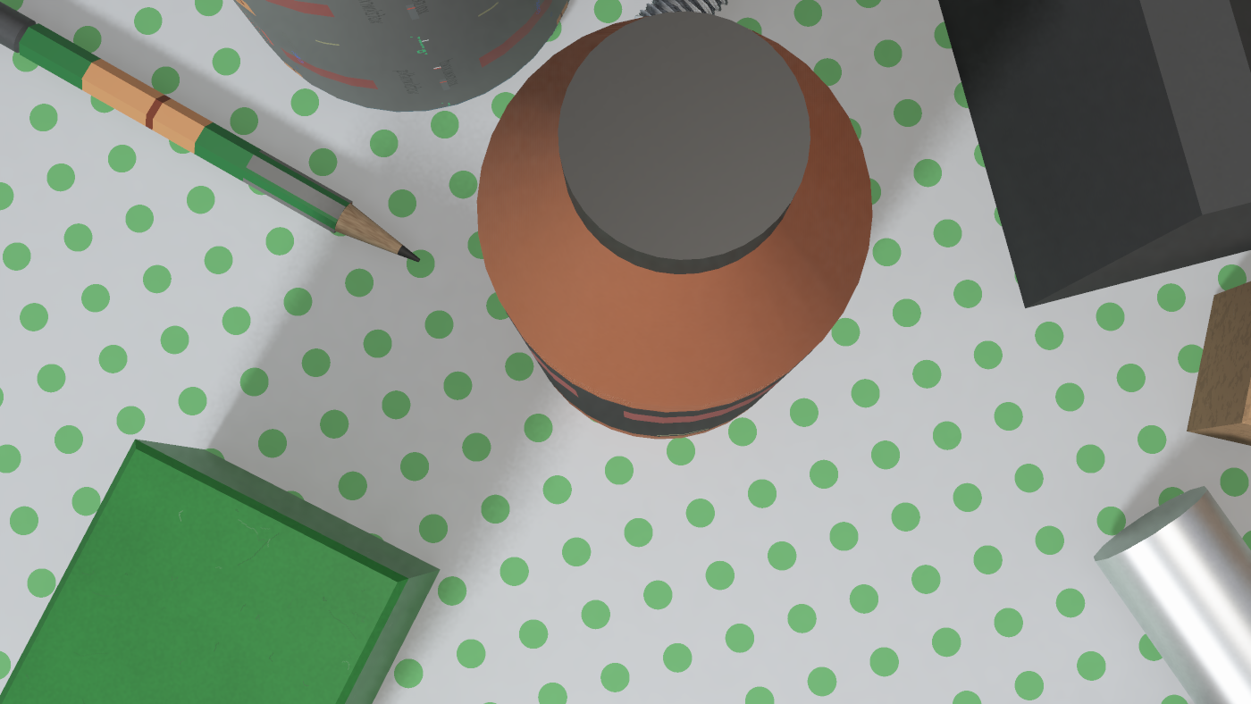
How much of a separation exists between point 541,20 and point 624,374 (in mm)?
131

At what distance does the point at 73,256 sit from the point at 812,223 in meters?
0.200

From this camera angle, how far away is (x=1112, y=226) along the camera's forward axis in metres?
0.307

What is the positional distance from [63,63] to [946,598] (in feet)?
0.712

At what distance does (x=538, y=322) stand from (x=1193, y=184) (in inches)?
3.84

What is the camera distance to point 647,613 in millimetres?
377

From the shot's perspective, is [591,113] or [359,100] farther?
[359,100]

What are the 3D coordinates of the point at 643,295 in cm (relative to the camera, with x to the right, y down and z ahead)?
(0.2, -0.7, 23.9)

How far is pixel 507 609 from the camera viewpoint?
377mm

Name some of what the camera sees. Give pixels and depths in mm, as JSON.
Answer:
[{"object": "bottle", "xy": [673, 220], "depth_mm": 213}]

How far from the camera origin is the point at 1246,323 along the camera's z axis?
1.168ft

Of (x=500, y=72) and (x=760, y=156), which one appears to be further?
(x=500, y=72)

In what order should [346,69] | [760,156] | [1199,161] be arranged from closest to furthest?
[760,156], [1199,161], [346,69]

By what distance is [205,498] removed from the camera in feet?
1.064

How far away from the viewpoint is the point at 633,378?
258 millimetres

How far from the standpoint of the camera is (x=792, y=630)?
377 millimetres

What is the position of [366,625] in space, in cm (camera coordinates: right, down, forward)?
(-4.6, 4.9, 32.2)

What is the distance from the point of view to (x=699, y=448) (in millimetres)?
380
